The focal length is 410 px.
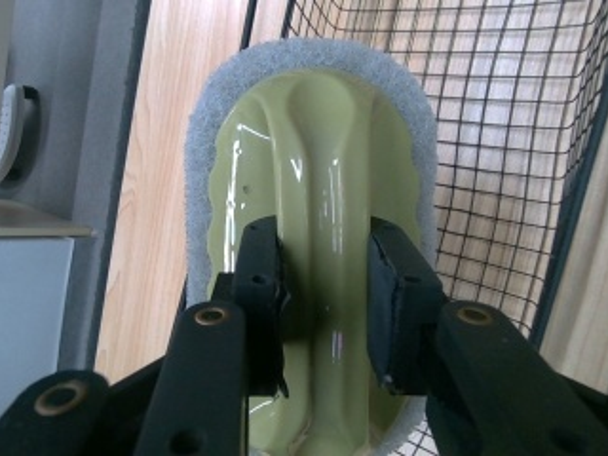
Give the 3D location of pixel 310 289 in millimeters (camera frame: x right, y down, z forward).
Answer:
(1, 13, 91)

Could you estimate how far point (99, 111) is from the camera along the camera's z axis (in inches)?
55.43

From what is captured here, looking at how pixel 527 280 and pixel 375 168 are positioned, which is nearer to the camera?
pixel 375 168

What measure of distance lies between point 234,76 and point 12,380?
1.623 metres

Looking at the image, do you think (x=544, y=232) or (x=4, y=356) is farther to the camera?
(x=4, y=356)

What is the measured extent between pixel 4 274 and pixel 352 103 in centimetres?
145.7

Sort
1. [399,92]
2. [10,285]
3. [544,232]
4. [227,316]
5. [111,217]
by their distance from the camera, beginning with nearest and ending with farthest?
[227,316] → [399,92] → [544,232] → [10,285] → [111,217]

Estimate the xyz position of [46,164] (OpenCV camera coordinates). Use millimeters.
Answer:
(-1038, -257, 1591)

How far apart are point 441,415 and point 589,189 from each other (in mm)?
196

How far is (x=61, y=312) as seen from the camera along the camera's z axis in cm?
139.5

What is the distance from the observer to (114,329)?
412 millimetres

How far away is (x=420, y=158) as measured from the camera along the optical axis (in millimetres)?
126

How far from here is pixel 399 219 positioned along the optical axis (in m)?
0.110

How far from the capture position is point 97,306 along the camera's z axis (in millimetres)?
1432

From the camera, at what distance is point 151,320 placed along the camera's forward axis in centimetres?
38.6

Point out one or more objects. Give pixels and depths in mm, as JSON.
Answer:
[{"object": "green-backed scrubber", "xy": [322, 190], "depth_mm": 91}]

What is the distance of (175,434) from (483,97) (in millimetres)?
246

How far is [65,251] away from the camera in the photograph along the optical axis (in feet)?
4.450
